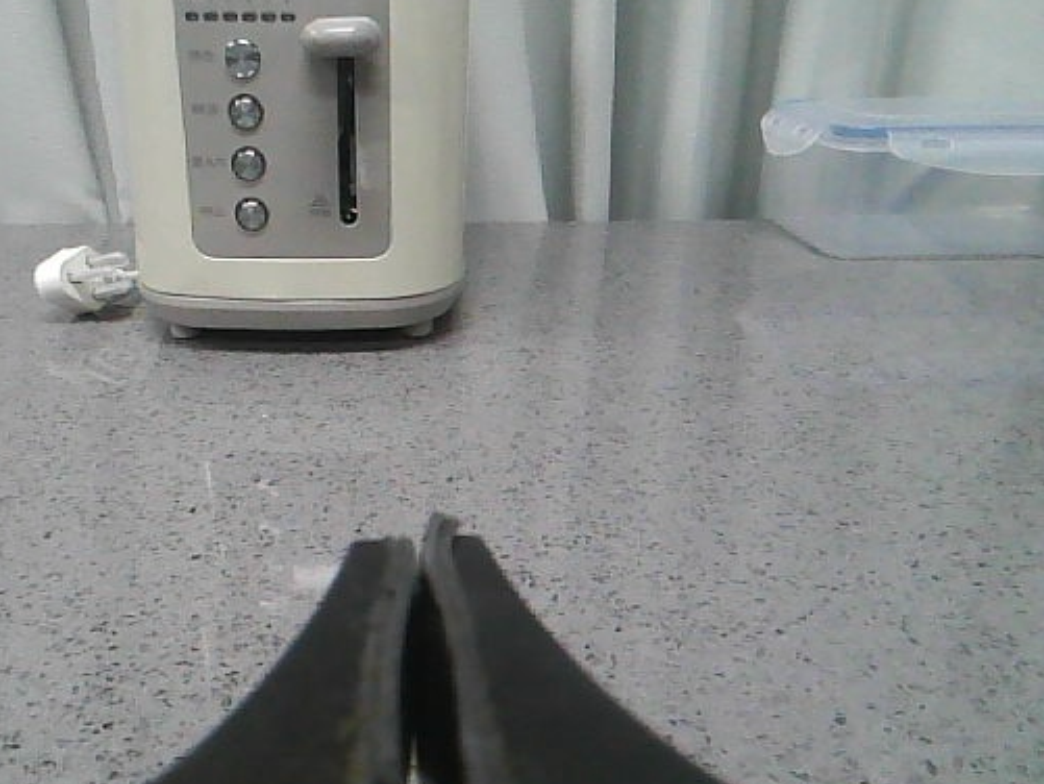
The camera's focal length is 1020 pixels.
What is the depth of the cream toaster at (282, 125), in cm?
42.4
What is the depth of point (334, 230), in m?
0.427
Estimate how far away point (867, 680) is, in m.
0.246
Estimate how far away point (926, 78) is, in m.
0.688
